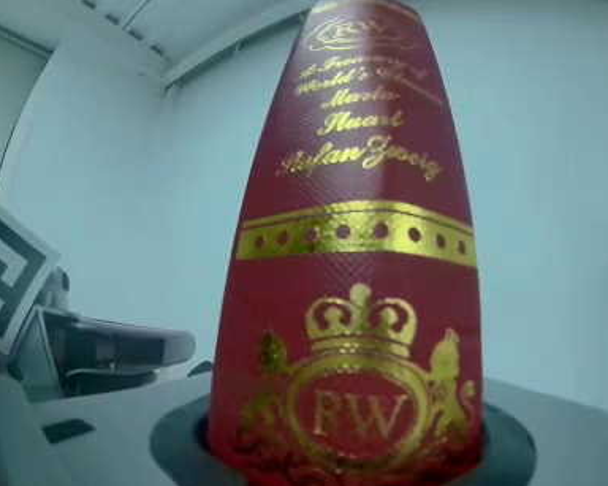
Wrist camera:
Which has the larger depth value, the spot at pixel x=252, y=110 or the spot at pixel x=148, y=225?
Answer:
the spot at pixel x=148, y=225
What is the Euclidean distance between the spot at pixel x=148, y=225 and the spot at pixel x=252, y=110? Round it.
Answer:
about 1.1 metres
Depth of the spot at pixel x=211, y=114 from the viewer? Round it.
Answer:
about 1.4 metres
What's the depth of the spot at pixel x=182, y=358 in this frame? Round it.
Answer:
about 0.2 metres
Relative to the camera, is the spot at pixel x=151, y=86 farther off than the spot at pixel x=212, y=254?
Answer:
yes
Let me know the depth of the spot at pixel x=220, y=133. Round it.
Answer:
about 1.4 metres
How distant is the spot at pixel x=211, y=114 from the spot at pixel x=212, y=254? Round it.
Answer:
about 0.9 metres
